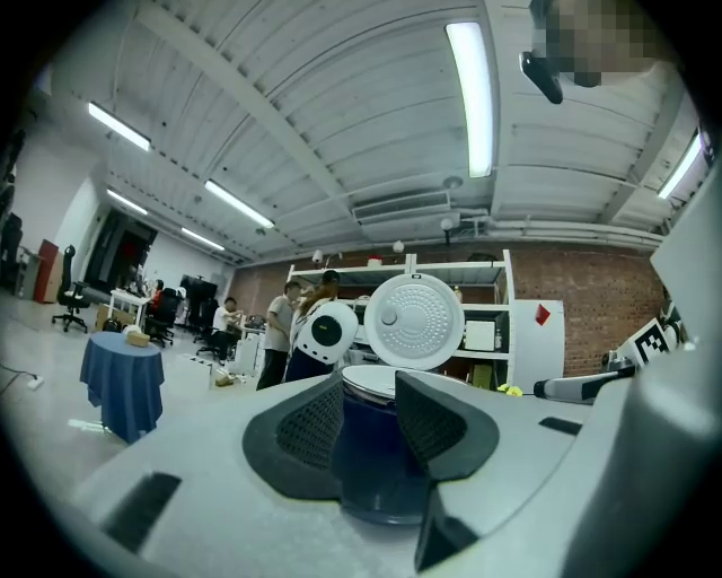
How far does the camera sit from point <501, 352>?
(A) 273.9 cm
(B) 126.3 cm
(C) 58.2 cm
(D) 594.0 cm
(B)
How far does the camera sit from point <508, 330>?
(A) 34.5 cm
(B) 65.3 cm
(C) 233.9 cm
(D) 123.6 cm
(D)
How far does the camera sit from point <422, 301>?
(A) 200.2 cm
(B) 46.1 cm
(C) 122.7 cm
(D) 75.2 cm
(B)
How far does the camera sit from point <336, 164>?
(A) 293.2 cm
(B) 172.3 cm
(B)
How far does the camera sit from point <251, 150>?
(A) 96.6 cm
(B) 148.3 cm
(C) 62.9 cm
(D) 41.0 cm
(B)
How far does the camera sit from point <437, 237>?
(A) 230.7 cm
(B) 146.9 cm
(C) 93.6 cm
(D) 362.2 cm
(A)
